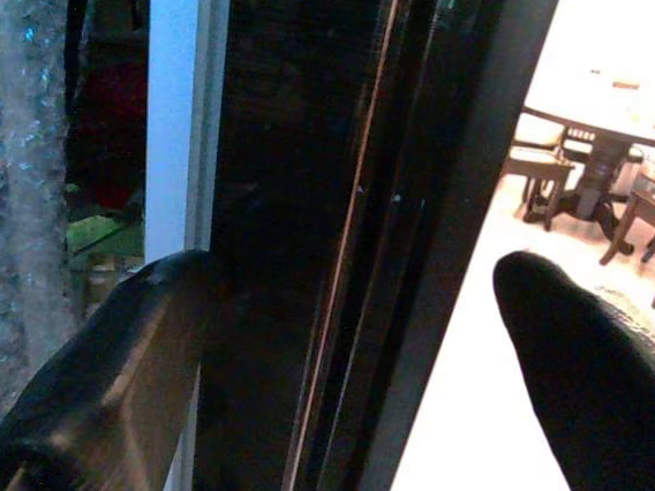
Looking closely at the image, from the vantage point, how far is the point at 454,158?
88 mm

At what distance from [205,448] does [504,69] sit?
117 millimetres

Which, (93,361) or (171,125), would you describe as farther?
(171,125)

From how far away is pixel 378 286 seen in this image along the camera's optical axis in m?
0.101

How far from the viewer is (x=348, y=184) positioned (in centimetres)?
9.1

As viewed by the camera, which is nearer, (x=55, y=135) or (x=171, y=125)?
(x=171, y=125)

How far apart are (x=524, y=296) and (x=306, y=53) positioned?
0.062 m

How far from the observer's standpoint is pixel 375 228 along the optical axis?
3.76 inches

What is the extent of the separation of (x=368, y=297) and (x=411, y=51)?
51 millimetres

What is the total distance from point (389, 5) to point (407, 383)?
8.4 centimetres

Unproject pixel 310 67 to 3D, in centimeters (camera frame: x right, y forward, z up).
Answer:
(-0.3, 8.2, 3.2)

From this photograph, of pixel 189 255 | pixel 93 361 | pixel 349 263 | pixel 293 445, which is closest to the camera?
pixel 93 361

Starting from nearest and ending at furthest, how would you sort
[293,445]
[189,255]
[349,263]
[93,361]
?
[93,361] → [189,255] → [349,263] → [293,445]

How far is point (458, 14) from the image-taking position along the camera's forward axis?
78 millimetres

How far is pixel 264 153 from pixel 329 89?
1.8cm

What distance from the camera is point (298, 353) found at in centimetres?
11.0

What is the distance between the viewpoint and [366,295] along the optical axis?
0.103m

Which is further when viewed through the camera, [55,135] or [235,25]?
[55,135]

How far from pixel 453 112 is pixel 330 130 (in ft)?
0.075

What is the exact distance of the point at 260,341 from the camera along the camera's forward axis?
0.110 m

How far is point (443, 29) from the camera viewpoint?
79 mm

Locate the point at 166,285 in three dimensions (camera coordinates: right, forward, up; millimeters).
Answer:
(-25, 71, -6)

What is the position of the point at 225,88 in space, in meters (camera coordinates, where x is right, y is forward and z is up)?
(-0.019, 0.086, 0.030)
